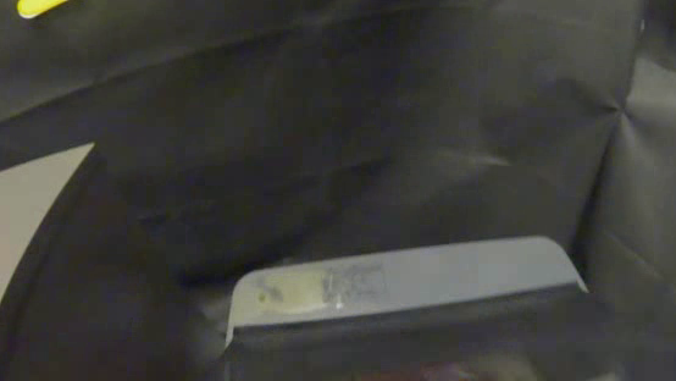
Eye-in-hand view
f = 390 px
[INFO] real distance the spot at pixel (452, 177) to the spot at pixel (544, 153): 8.6 inches.
[INFO] d(the spot at pixel (653, 259), the spot at pixel (369, 110)): 24.2 inches.
[INFO] depth of the spot at pixel (544, 153): 26.8 inches.
[INFO] camera-to-spot at pixel (452, 177) distance: 32.6 inches.
[INFO] range to the spot at pixel (369, 110): 27.8 inches.
[INFO] the spot at pixel (653, 259) depth from viewpoint: 20.8 inches.
[INFO] nearer of the spot at pixel (297, 55) and the spot at pixel (51, 202): The spot at pixel (51, 202).
[INFO] Euclidean distance the spot at pixel (297, 55) to the spot at pixel (522, 103): 16.1 inches.
